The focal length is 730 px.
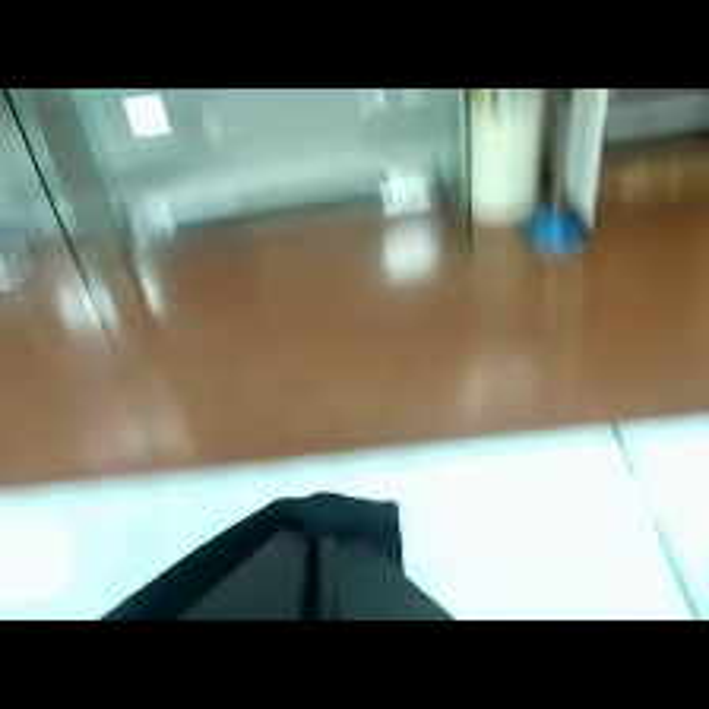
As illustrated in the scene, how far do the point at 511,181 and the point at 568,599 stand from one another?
75.7 centimetres

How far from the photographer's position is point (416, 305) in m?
1.058

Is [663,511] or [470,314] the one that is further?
[470,314]

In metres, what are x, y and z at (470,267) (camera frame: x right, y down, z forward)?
(0.249, -0.194, 1.112)

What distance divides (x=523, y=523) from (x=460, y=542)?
0.228ft

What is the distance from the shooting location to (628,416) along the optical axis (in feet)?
2.762

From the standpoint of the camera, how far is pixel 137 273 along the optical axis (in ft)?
4.054

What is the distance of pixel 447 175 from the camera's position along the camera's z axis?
1.340 meters

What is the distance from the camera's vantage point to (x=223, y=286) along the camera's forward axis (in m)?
1.172

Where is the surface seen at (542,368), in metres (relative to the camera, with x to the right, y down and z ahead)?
(0.298, -0.032, 0.920)

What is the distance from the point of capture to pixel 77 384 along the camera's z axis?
40.76 inches

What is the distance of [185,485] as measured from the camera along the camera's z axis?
0.864 metres

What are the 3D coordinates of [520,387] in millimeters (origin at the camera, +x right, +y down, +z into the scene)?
(265, -8, 902)

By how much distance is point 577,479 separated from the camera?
78.3cm

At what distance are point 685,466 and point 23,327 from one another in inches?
37.71

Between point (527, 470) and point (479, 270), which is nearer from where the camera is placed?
point (527, 470)

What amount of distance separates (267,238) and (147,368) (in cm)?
36.5

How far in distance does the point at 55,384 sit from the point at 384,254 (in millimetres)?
547

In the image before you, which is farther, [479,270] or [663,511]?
[479,270]

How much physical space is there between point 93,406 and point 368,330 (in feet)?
1.301

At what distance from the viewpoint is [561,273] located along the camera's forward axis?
1065 mm
